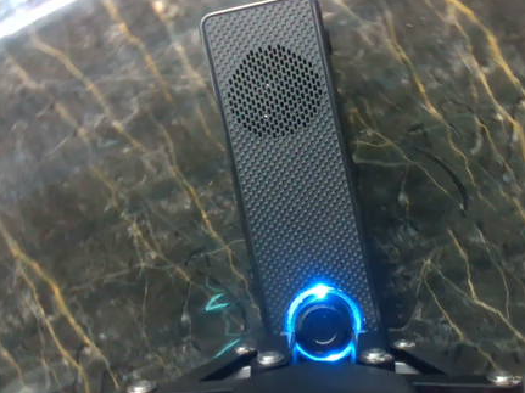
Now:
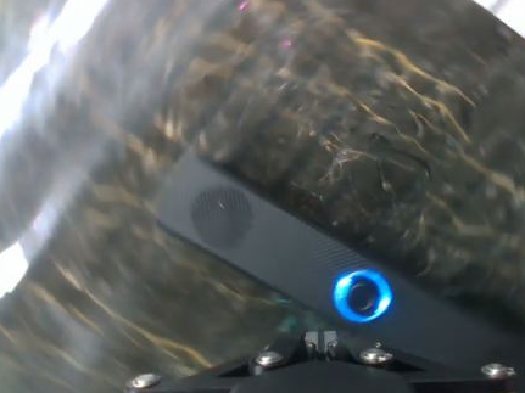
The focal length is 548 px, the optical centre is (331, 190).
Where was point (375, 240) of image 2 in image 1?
hidden
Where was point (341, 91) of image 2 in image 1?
[398, 54]
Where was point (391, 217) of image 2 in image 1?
[391, 240]
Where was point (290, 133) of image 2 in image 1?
hidden
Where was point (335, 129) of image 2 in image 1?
[371, 99]
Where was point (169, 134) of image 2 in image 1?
[155, 10]
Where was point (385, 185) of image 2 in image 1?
[402, 197]
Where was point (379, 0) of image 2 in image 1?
out of view
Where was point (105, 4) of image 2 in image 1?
out of view
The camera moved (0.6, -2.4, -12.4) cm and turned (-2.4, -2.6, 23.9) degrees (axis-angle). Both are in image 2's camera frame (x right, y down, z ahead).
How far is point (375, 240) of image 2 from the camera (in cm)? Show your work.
Match in image 1: hidden, so can't triangulate
Depth by eye ≈ 44.1 cm
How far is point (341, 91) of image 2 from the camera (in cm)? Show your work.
Match in image 1: (398, 54)
Lens distortion: small
Corrected for the turn = (398, 54) rotated by (2.4, 2.6, -23.9) degrees = (357, 8)
Shift in y = 8 - 91 = -83 px
Pixels from centre = 8 - 190 = -182 px
Depth = (focal length * move down - pixels from centre * move ahead) / shift = (548 * (-2.4) - (-182) * (-12.4)) / (-83) = (-1315.2 - 2256.8) / (-83) = -3572 / (-83) = 43.0 cm
